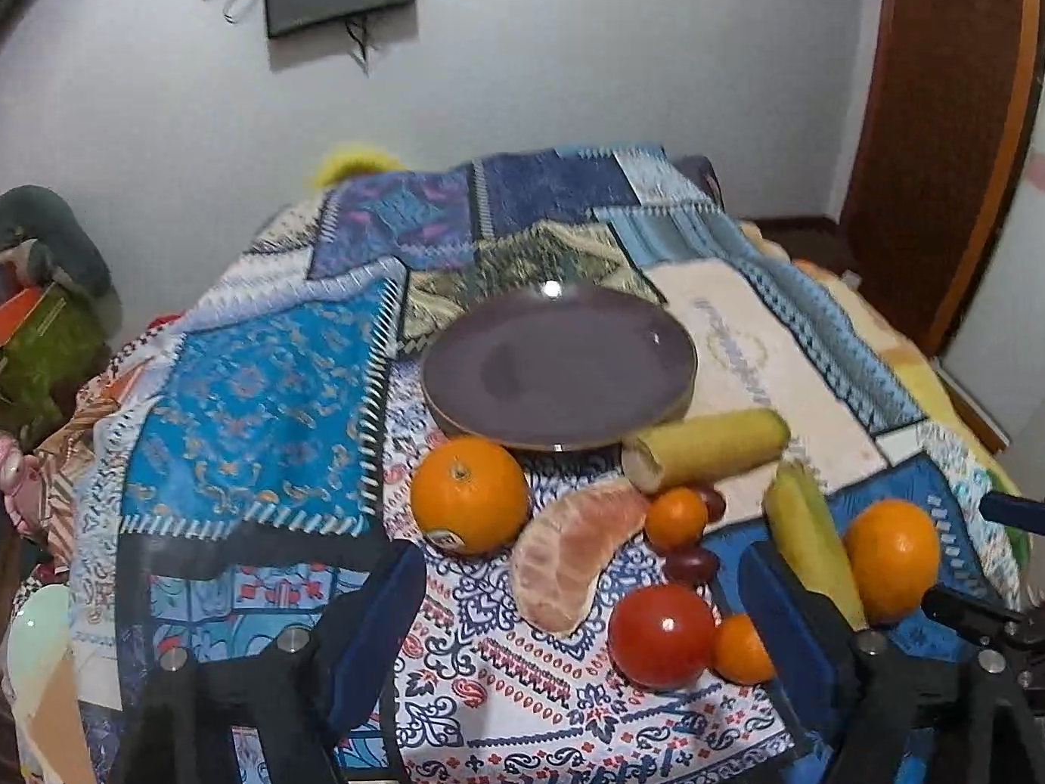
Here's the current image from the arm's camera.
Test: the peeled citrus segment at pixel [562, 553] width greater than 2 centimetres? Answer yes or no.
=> yes
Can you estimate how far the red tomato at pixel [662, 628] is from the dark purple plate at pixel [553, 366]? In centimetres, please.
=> 21 centimetres
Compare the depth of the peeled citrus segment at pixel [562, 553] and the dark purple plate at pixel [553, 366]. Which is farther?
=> the dark purple plate
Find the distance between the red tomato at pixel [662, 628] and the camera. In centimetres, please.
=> 17 centimetres
